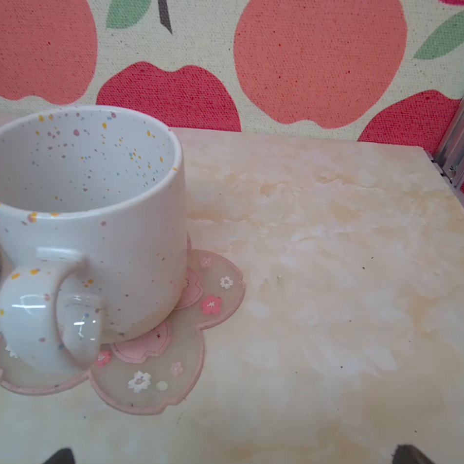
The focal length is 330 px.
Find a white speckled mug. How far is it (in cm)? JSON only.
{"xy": [87, 223], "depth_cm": 12.0}
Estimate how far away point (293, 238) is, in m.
0.27
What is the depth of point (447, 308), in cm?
23.3
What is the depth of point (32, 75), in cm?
38.5
